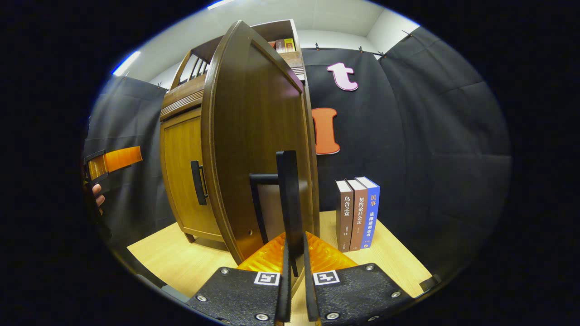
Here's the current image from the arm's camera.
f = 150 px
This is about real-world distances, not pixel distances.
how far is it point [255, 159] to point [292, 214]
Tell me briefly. About 6.7cm.
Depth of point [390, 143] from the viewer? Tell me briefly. Looks like 56.7cm.
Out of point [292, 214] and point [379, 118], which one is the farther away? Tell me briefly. Point [379, 118] is farther.
